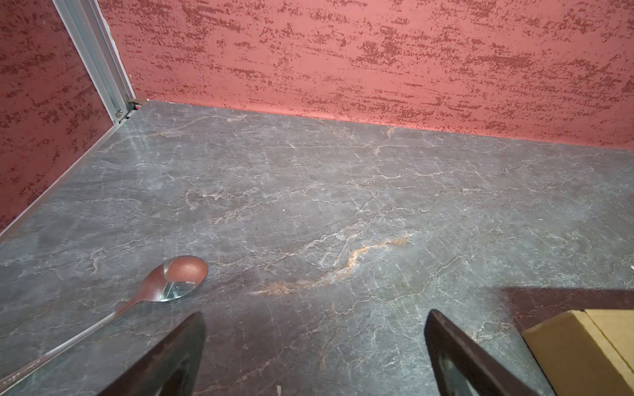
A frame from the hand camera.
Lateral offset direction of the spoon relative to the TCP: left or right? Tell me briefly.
Left, judging by the image.
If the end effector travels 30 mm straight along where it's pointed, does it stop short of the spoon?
yes
